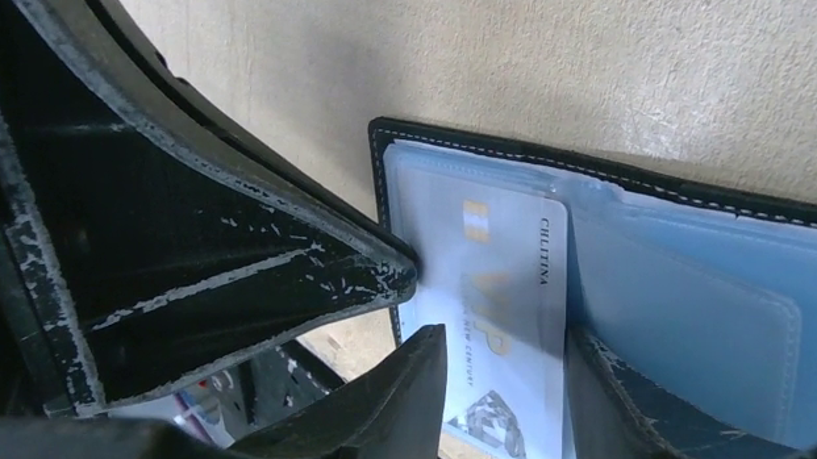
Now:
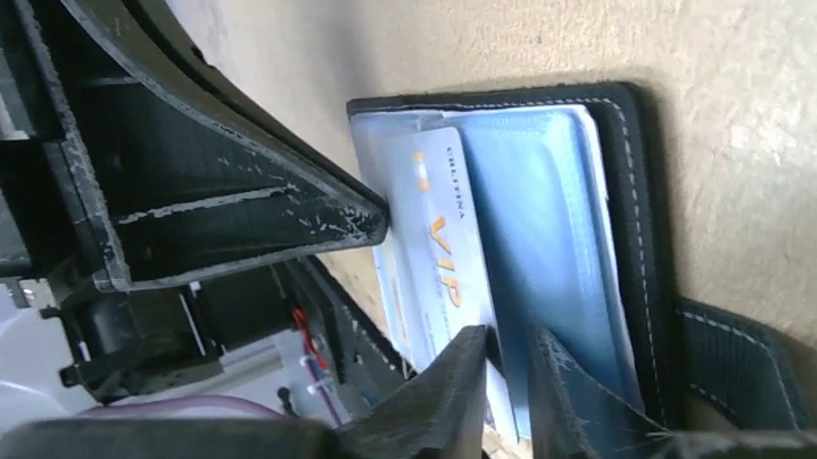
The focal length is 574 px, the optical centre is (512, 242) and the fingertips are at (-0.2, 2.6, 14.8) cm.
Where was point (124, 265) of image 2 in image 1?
[97, 383]
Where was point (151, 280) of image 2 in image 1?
[137, 396]
